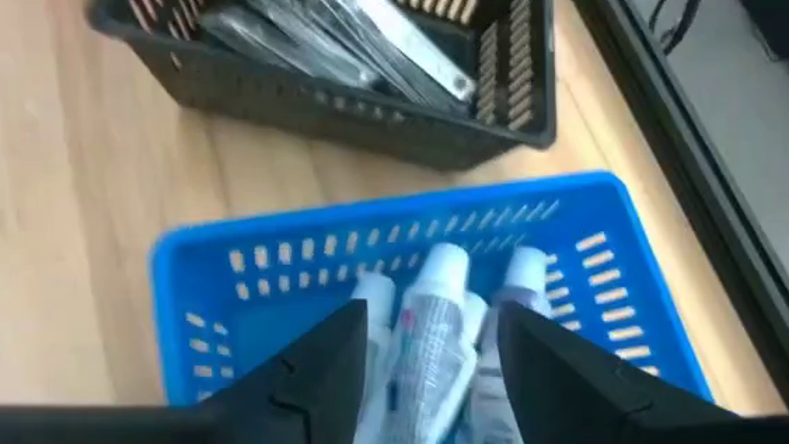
> Measure the sideways offset of the blue bin at column 254, row 276 from the jaws.
1. 5.5 cm to the right
2. 5.5 cm to the left
2. 5.5 cm to the left
> Looking at this frame, should the TCP go left to align with the black bin at column 484, row 21?
1. Yes
2. No
2. No
> How far ahead, along the approach direction, is the blue bin at column 254, row 276 from the gripper fingers?
1. 1.8 cm
2. 3.2 cm
2. 3.2 cm
> Robot, how far up or down in your own frame do you need to shift to line up with the black bin at column 484, row 21?
1. 7.9 cm down
2. 7.9 cm up
2. 7.9 cm up
